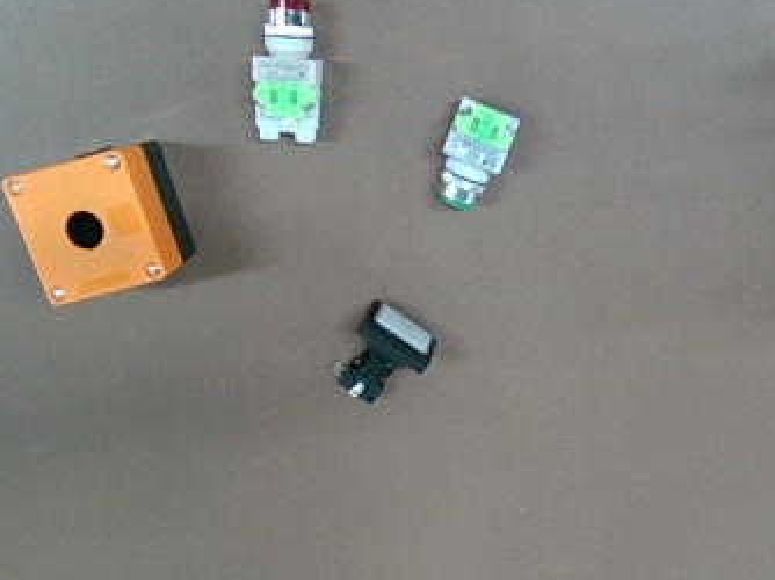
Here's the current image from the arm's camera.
The orange box located at (100, 221) has a width of 9 centimetres.
